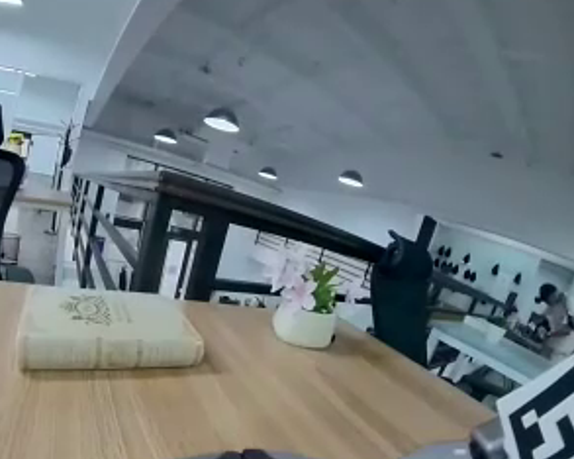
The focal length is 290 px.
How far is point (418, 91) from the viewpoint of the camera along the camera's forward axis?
14.355ft

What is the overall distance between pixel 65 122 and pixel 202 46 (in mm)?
2393

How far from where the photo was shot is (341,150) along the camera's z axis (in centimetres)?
685.6

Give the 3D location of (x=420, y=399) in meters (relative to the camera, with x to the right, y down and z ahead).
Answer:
(0.267, 0.307, 0.485)

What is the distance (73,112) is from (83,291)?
5.055 meters

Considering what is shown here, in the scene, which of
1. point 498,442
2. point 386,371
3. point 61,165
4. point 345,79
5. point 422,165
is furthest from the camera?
point 422,165

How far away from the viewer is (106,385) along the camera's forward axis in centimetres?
25.0

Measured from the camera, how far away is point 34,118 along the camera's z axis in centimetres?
365.0

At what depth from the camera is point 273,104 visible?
18.750 ft

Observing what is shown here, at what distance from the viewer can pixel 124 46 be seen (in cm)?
233.4

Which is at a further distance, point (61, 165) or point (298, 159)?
point (298, 159)

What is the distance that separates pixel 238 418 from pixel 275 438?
4.7cm

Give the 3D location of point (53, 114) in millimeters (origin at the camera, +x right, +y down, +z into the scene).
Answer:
(-3479, -2010, 3831)

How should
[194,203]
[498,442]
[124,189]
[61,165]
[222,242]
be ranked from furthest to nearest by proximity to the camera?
[61,165]
[124,189]
[222,242]
[194,203]
[498,442]

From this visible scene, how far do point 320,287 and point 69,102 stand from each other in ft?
17.236

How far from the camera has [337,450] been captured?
0.273 m

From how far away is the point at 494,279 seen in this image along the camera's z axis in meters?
6.276

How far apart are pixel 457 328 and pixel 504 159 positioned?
497.4 cm

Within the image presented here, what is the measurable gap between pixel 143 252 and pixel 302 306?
382mm

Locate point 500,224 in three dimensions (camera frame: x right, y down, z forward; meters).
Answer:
(4.448, -0.306, 5.748)

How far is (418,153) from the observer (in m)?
6.171

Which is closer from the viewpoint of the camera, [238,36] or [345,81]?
[238,36]

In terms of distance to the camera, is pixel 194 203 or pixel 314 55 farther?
pixel 314 55
